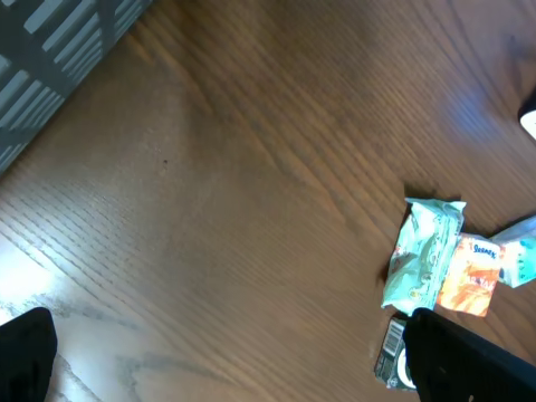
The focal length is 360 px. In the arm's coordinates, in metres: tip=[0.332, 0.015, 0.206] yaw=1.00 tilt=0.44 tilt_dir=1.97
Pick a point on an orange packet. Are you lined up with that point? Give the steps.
Orange packet: pixel (474, 269)
Where the gripper would land: (159, 217)
Error right in the image ≈ 0.296 m
Error up in the image ≈ -0.054 m
Image right, in the arm's axes = (cos(yaw), sin(yaw)) = (cos(1.00), sin(1.00)) = (0.540, 0.841)
Image up, in the arm's axes = (-sin(yaw), cos(yaw)) = (-0.841, 0.540)
Move = error right · image right + error up · image up = 0.296 · (0.540, 0.841) + (-0.054) · (-0.841, 0.540) = (0.205, 0.220) m
Goal = tip + move = (0.332, 0.015) + (0.205, 0.220) = (0.537, 0.235) m
Length of the move = √(0.205² + 0.220²) = 0.301 m
Lined up (within 0.02 m)? 0.301 ≥ 0.02, so no
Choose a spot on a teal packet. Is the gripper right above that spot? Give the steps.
Teal packet: pixel (429, 233)
Where the gripper would land: (159, 217)
Error right in the image ≈ 0.240 m
Error up in the image ≈ -0.017 m
Image right, in the arm's axes = (cos(yaw), sin(yaw)) = (cos(1.00), sin(1.00)) = (0.540, 0.841)
Image up, in the arm's axes = (-sin(yaw), cos(yaw)) = (-0.841, 0.540)
Move = error right · image right + error up · image up = 0.240 · (0.540, 0.841) + (-0.017) · (-0.841, 0.540) = (0.144, 0.193) m
Goal = tip + move = (0.332, 0.015) + (0.144, 0.193) = (0.476, 0.208) m
Length of the move = √(0.144² + 0.193²) = 0.241 m
Lined up (within 0.02 m)? 0.241 ≥ 0.02, so no
